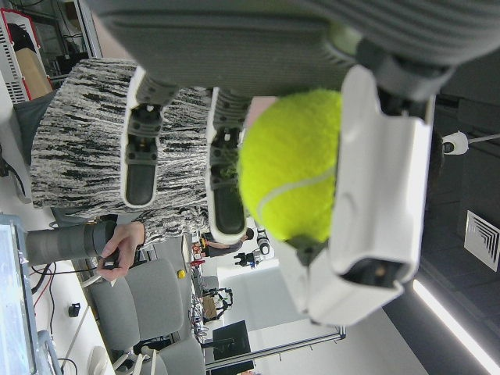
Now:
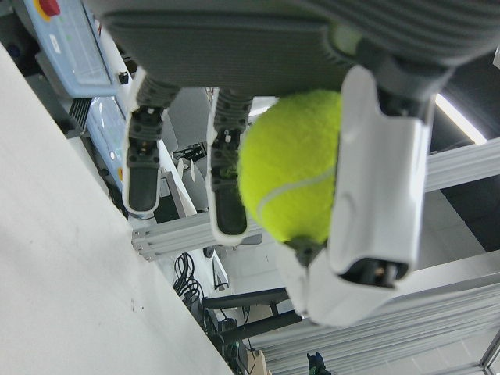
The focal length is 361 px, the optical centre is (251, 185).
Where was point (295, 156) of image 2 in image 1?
moved
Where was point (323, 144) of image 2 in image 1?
moved
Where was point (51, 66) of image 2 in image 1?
out of view
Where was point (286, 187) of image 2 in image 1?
moved
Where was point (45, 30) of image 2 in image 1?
out of view
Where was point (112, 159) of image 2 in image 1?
out of view
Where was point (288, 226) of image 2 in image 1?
moved
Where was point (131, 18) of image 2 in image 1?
on the gripper
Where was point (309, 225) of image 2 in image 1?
moved
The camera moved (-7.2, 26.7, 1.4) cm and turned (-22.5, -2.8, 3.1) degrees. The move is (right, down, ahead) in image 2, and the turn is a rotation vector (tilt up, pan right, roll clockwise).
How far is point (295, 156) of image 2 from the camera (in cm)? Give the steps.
Same point in image 1: it moved, so can't triangulate
Depth ~ 10.8 cm
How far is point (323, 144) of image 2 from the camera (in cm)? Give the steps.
Same point in image 1: it moved, so can't triangulate
Depth ~ 10.6 cm
